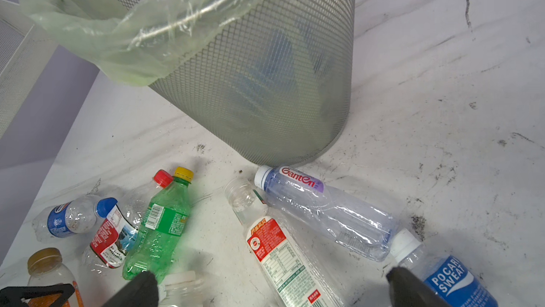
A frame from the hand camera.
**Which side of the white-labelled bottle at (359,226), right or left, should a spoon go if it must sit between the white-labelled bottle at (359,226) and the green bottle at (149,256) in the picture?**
Left.

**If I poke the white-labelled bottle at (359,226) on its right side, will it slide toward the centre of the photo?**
Yes.

